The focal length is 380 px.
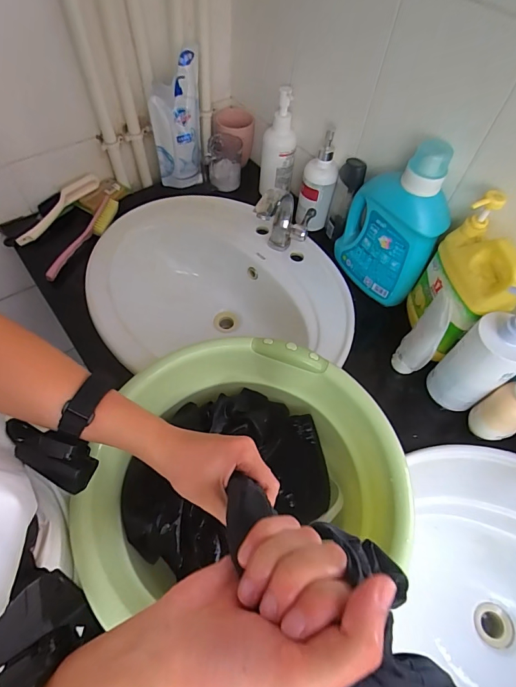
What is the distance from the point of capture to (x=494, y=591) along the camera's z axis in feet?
1.902

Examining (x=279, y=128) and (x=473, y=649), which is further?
(x=279, y=128)

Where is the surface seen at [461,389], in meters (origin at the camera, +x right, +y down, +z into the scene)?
(0.306, 0.070, 0.576)

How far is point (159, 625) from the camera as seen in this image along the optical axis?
0.624ft

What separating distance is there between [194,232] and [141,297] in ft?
0.676

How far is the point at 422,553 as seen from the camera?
0.607 metres

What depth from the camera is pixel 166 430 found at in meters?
0.359

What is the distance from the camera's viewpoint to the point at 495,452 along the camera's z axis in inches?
22.79

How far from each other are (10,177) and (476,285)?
853 millimetres

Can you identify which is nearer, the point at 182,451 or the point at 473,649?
the point at 182,451

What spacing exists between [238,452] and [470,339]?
0.392 metres

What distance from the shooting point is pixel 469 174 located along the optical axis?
58.0 centimetres

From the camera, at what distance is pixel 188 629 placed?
18.3 cm

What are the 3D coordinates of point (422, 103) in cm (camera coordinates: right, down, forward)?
(27.8, -40.7, 65.8)

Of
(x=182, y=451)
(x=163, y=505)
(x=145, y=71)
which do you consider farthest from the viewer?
(x=145, y=71)

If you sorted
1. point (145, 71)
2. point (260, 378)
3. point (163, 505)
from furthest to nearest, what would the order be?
point (145, 71) > point (260, 378) > point (163, 505)

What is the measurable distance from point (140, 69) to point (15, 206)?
36.8cm

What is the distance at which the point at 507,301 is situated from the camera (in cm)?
52.0

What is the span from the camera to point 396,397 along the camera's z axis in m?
0.674

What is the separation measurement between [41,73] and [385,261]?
68.4 cm

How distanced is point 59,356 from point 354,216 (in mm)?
596

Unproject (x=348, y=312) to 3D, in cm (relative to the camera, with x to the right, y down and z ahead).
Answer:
(18.2, -6.1, 77.0)
